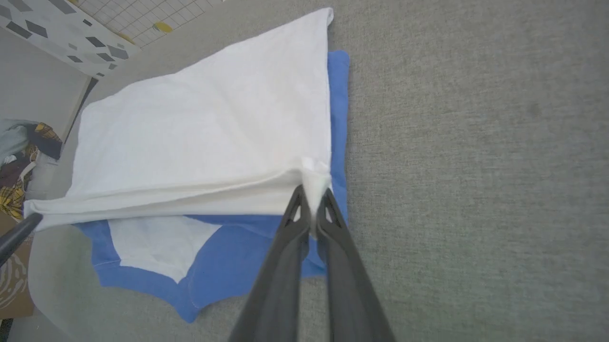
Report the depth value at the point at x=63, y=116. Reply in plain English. Close to 156.9 centimetres.
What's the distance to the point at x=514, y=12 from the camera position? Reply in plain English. That's 12.5 centimetres.
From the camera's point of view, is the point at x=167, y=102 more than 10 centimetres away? Yes
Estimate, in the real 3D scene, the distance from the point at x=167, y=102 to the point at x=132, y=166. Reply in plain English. About 7.2 centimetres, straight-line.
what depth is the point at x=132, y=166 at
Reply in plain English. Looks like 22.3 centimetres.
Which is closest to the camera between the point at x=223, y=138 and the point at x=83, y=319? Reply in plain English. That's the point at x=223, y=138.
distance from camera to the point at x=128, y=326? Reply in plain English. Depth: 20.5 centimetres.
